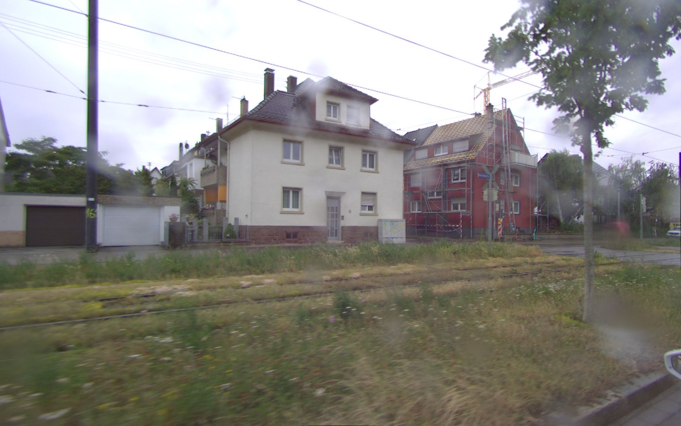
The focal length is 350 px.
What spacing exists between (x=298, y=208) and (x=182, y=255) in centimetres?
1130

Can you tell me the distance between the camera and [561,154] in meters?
35.9

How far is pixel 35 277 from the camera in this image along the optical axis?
7876mm

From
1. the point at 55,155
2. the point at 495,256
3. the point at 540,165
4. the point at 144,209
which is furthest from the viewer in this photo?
the point at 540,165

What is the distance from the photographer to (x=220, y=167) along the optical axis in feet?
74.4

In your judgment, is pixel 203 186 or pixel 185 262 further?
pixel 203 186

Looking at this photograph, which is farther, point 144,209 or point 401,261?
point 144,209

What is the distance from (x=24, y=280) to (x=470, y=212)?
3031 centimetres

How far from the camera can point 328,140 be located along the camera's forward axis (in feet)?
72.1

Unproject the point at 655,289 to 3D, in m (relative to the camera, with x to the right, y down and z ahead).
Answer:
(5.44, 1.23, 6.07)

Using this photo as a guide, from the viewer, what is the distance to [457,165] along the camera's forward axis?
33.0m

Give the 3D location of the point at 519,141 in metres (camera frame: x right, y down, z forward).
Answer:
(18.25, -7.37, 36.22)

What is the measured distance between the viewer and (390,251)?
43.7 ft

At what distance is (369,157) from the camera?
24.1 m

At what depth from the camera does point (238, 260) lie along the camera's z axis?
10.5m

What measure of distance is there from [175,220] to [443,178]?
2444cm

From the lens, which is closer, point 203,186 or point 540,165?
point 203,186

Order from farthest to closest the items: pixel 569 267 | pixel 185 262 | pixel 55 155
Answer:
pixel 55 155, pixel 569 267, pixel 185 262

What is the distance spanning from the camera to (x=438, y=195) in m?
34.4

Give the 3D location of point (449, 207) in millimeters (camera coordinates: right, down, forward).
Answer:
(10222, -727, 33671)

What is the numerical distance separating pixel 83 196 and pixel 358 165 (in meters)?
15.7

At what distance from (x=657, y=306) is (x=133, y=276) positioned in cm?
1057

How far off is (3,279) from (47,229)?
1326 cm
